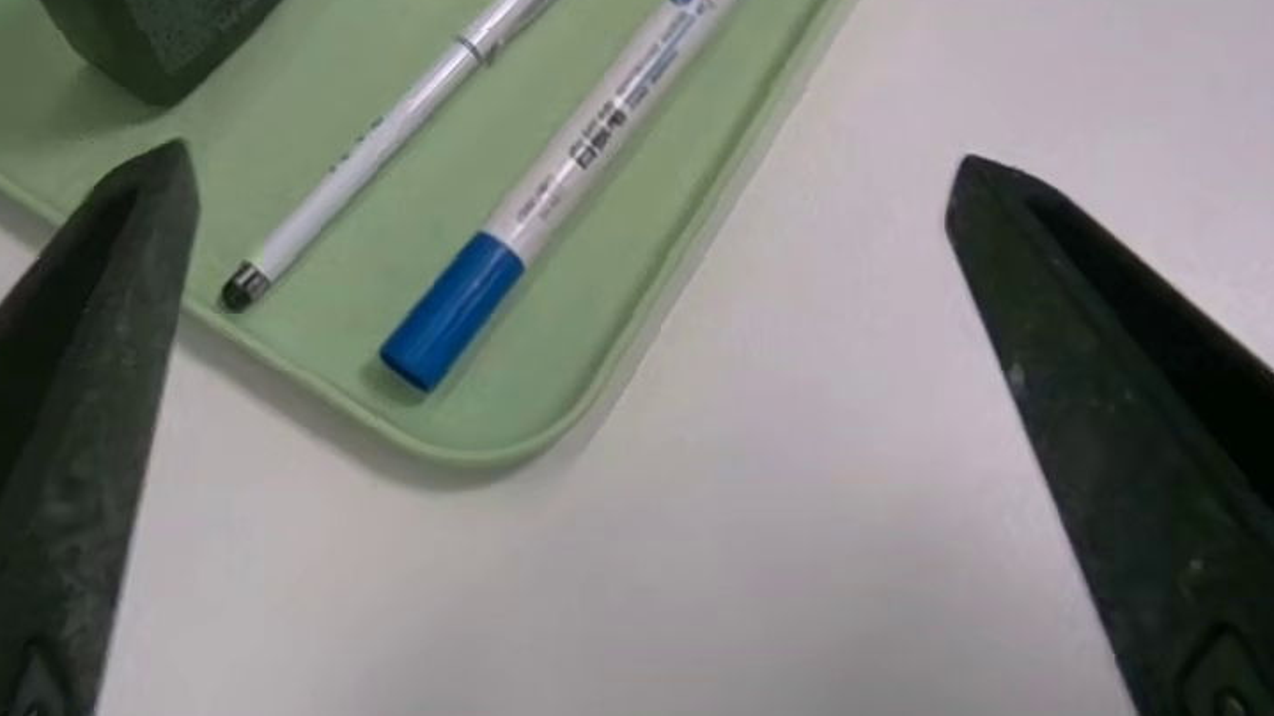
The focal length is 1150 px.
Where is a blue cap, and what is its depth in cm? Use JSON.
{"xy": [424, 350], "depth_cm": 26.2}
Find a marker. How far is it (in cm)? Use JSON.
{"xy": [541, 202], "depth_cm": 27.6}
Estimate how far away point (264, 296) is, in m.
0.28
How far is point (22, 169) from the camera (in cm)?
30.3
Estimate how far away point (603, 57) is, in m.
0.31
